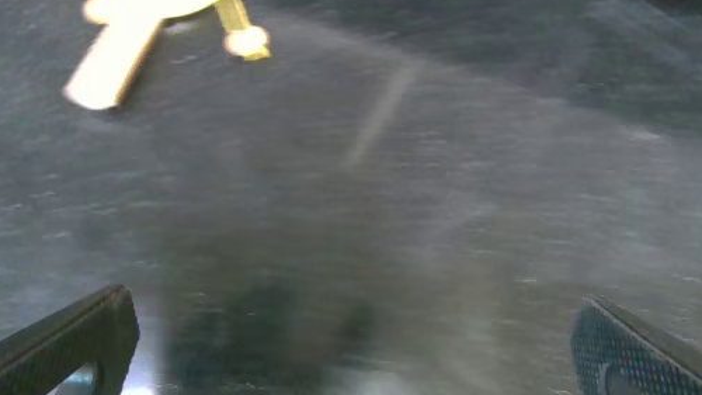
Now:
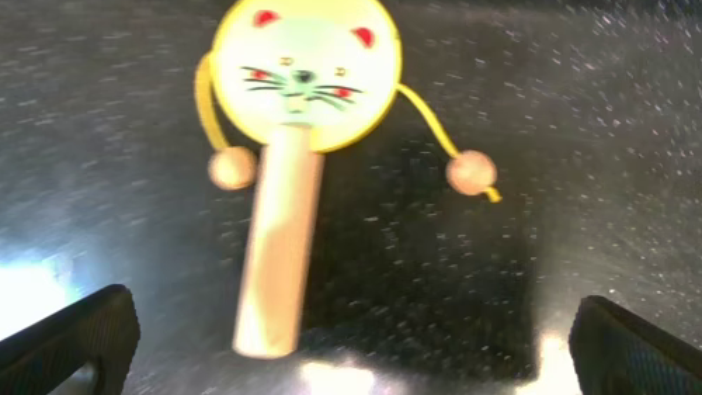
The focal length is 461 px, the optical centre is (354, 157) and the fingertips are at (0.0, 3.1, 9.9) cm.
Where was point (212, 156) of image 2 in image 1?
[86, 0]
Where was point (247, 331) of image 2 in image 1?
[80, 81]
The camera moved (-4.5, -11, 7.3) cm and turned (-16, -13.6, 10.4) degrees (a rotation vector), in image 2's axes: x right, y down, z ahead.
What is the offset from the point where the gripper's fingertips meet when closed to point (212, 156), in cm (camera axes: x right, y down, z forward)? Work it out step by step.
Same point in image 1: (86, 0)
Lens distortion: small
Corrected for the turn = (86, 0) rotated by (16, 13.6, -10.4) degrees = (159, -89)
Parallax in y = -89 − 156 = -245 px
Pixels from centre = -89 − 157 = -246 px
Depth = (focal length × move down − pixels from centre × move ahead) ÷ parallax = (461 × (-11) − (-246) × 7.3) ÷ (-245) = (-5071 − (-1795.8)) ÷ (-245) = -3275.2 ÷ (-245) = 13.4 cm
Right of the camera = (x − centre x) × depth ÷ focal length = (212 − 354) × 13.4 ÷ 461 = -4.1 cm
Down from the camera = (y − centre y) × depth ÷ focal length = (156 − 157) × 13.4 ÷ 461 = 0.0 cm
From the fingertips = (right, down, depth) − fingertips = (-4.1, 0.0, 13.4) − (0.0, 3.1, 9.9) = (-4.1, -3.1, 3.5) cm
Between the fingers? no
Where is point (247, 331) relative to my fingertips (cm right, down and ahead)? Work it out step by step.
Same point in image 1: (80, 81)
Lens distortion: small
Corrected for the turn = (80, 81) rotated by (16, 13.6, -10.4) degrees = (179, -3)
Parallax in y = -3 − 331 = -334 px
Pixels from centre = -3 − 157 = -160 px
Depth = (focal length × move down − pixels from centre × move ahead) ÷ parallax = (461 × (-11) − (-160) × 7.3) ÷ (-334) = (-5071 − (-1168)) ÷ (-334) = -3903 ÷ (-334) = 11.7 cm
Right of the camera = (x − centre x) × depth ÷ focal length = (247 − 354) × 11.7 ÷ 461 = -2.7 cm
Down from the camera = (y − centre y) × depth ÷ focal length = (331 − 157) × 11.7 ÷ 461 = 4.4 cm
From the fingertips = (right, down, depth) − fingertips = (-2.7, 4.4, 11.7) − (0.0, 3.1, 9.9) = (-2.7, 1.3, 1.8) cm
Between the fingers? no
